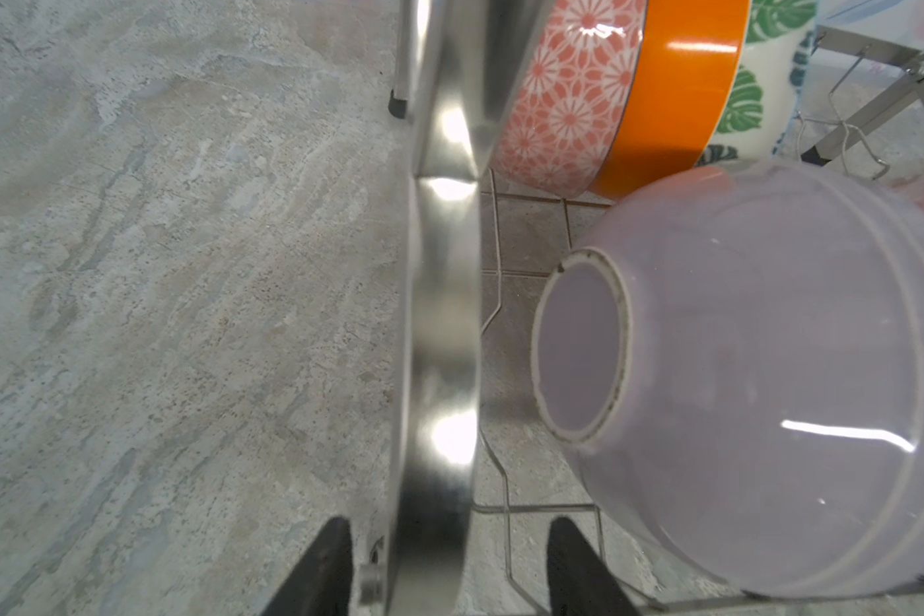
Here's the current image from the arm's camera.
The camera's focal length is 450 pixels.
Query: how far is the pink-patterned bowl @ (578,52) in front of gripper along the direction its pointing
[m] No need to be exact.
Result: Looks like 0.08 metres.
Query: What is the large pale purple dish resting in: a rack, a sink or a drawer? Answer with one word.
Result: Rack
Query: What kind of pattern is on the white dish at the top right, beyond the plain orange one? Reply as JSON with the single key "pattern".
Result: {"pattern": "leaves"}
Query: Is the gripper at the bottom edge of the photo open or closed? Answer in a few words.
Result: It is open
